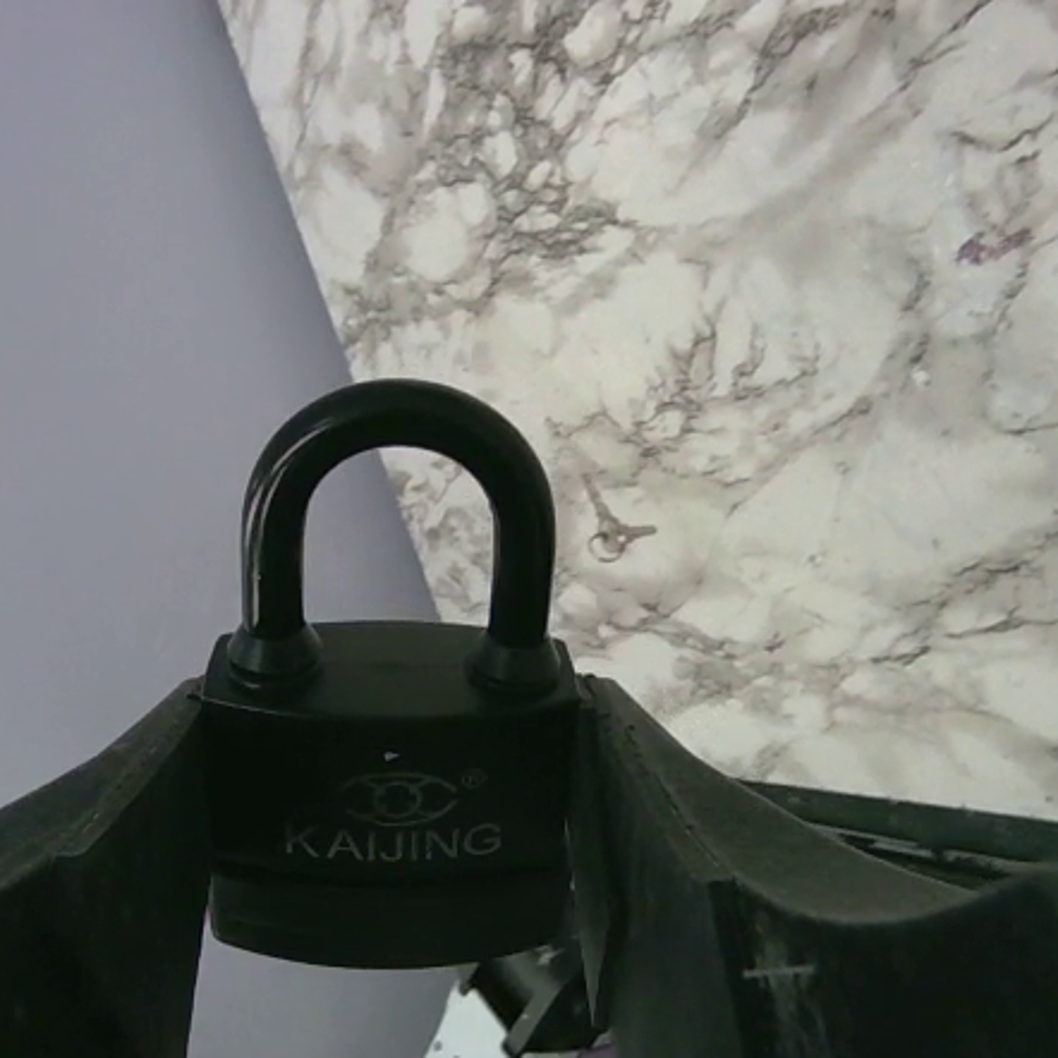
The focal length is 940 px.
Input: Measured side to side, is the black padlock larger than 0.8 in?
Output: yes
Input: please estimate depth for the shackle
I need it in inches.
Output: 4.5 in
Input: Checking: how far is the black padlock from my camera right now (inches)?
Output: 4.9 in
